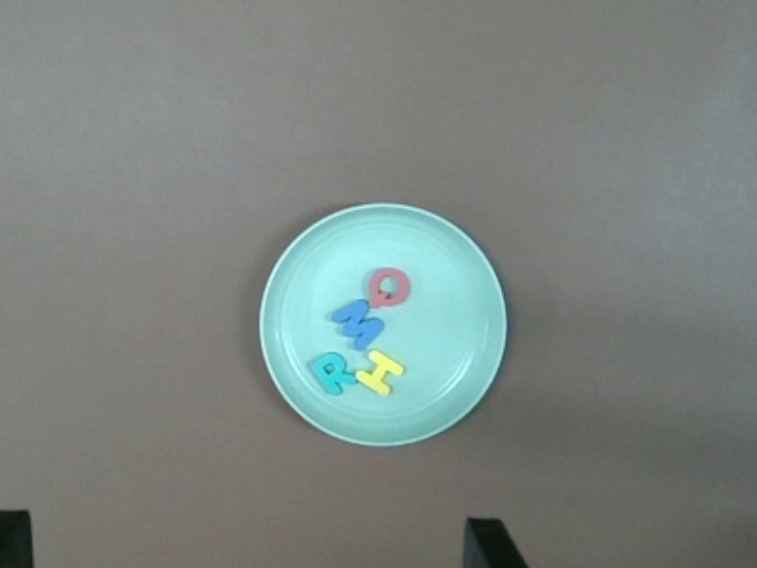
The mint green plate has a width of 0.200 metres.
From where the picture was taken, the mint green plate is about 0.615 metres away.
